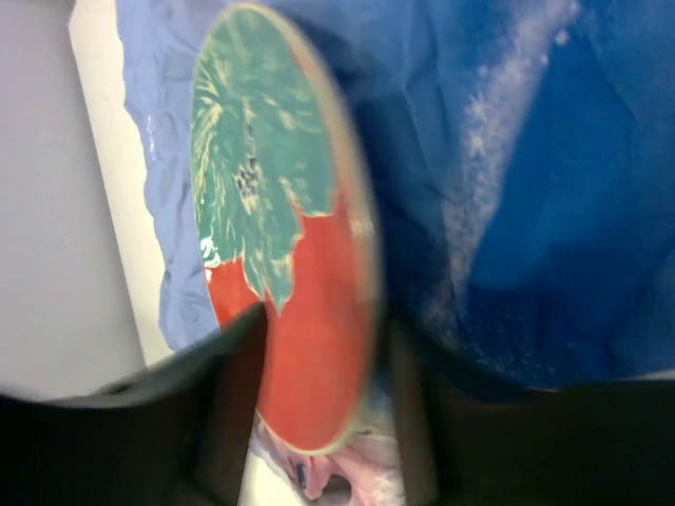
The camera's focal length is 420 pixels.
is the camera less than 10cm away from the plate near (307, 317)
Answer:
no
What depth does the camera see the point at (388, 436) at? Measure in cm. Digits only.
Answer:
18.6
Determine whether the point at (411, 190) is positioned farther from the camera than the point at (540, 294).
Answer:
yes
Looking at this photo, what's the depth of the point at (70, 130)? Measure in cm. Digits only.
Answer:
62.3
Tell me whether the point at (595, 152) is closer to the camera than the point at (321, 390).
Answer:
yes
Can you tell how far the point at (113, 52) is from the camera? Measure in cm. Digits only.
Answer:
43.2
